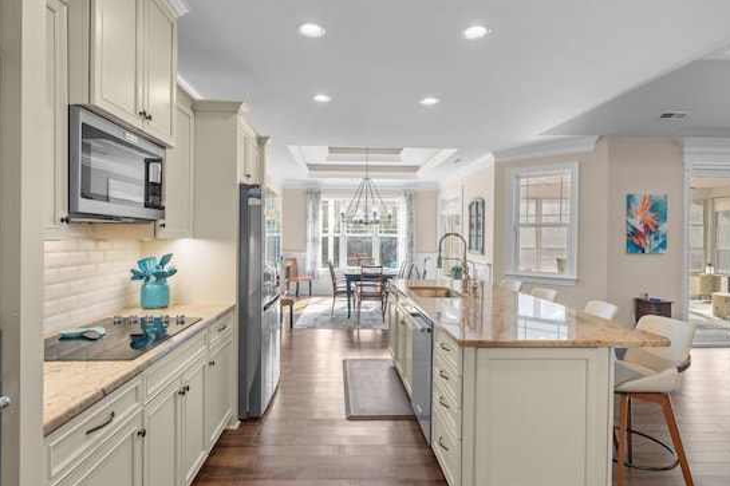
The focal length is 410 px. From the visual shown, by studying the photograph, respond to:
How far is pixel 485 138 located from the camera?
5.08 meters

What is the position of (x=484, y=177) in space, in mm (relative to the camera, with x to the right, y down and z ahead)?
(1880, -1037, 6488)

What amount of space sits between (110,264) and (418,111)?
2949 millimetres

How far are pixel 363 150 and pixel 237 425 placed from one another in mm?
5457

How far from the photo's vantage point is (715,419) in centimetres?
311

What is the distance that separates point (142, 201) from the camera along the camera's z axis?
200 centimetres

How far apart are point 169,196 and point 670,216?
557 cm

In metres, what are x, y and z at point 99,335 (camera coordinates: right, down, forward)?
(-1.21, 0.42, 1.87)

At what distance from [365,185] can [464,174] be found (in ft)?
7.64

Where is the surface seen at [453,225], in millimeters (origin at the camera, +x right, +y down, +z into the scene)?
(1825, -362, 8494)

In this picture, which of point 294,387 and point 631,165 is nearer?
point 294,387

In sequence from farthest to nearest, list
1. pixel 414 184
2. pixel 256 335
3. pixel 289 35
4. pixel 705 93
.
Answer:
pixel 414 184
pixel 705 93
pixel 256 335
pixel 289 35

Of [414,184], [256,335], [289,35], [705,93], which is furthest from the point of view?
[414,184]

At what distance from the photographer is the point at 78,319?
2165 mm

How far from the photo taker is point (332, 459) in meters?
2.50

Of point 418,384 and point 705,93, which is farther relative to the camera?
point 705,93

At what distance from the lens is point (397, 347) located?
12.8 ft

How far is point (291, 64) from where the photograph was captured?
293 cm

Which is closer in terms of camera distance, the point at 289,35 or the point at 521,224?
the point at 289,35

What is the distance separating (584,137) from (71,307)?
5.42 metres

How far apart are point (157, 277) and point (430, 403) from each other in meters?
1.87

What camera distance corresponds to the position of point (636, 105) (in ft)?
12.8
